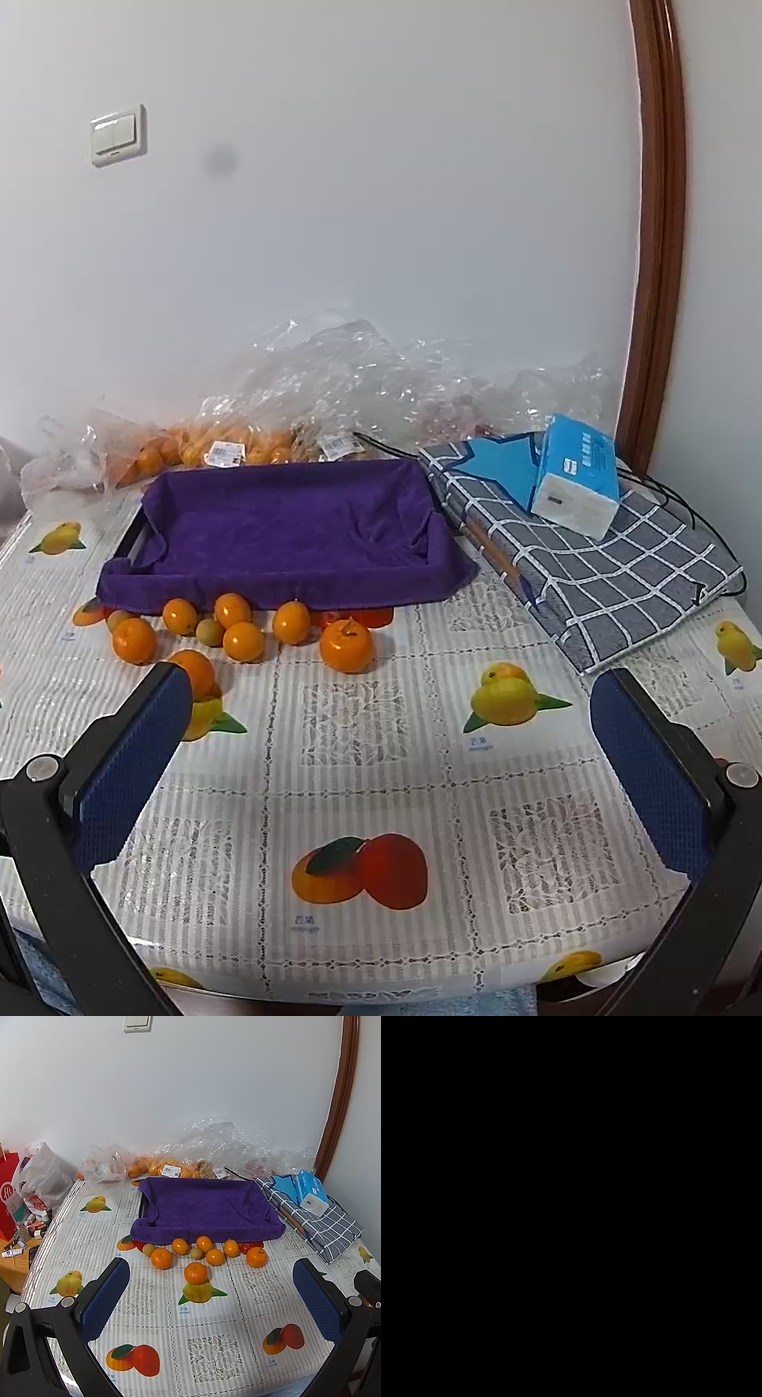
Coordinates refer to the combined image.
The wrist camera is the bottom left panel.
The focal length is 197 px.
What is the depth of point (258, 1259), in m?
0.36
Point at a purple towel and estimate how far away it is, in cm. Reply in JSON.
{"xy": [205, 1205], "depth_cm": 51.8}
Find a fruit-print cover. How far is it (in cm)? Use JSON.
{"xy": [215, 1348], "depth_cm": 23.7}
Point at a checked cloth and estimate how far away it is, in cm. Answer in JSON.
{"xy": [321, 1220], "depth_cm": 52.3}
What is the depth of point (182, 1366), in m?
0.21
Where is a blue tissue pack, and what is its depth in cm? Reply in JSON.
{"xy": [311, 1193], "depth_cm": 50.3}
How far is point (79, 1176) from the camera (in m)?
0.52
